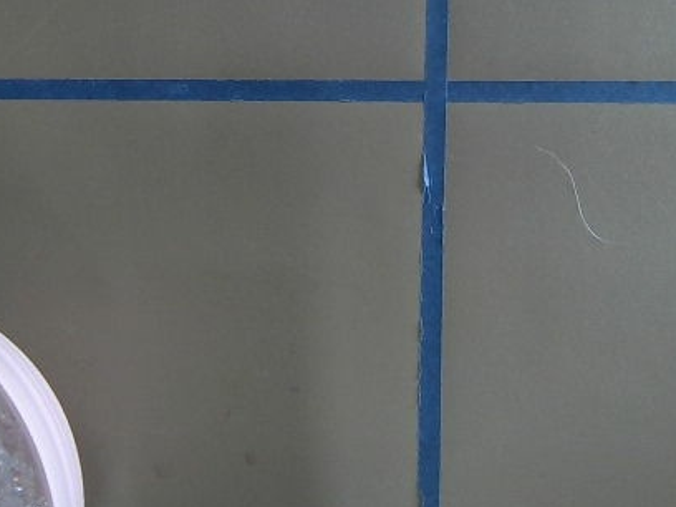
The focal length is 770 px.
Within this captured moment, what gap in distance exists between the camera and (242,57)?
35.6 cm

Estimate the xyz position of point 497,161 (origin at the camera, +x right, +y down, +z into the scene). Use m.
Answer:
(0.074, -0.043, 0.353)

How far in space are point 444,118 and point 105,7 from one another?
17.0 cm

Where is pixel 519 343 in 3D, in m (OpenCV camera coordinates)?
(0.083, 0.041, 0.358)

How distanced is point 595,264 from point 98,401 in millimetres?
241

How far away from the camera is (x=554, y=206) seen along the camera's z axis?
35.3 cm

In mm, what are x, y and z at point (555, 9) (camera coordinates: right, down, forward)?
(101, -113, 348)

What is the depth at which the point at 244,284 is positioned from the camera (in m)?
0.362

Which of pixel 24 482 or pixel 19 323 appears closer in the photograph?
pixel 24 482

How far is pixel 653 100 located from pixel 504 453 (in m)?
0.175

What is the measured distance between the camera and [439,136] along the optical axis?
0.354 m

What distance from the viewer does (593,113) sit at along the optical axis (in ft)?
1.147

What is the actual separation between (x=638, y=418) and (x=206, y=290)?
0.207 metres

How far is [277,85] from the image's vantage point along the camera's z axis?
0.356 metres

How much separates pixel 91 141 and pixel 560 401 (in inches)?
9.86

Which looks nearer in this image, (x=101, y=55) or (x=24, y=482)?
(x=24, y=482)

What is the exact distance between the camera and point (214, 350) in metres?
0.364

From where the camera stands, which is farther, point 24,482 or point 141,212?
point 141,212

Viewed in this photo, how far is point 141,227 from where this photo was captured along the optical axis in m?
0.363

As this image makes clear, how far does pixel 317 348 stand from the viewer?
362 millimetres

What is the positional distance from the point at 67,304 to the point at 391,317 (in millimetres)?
154
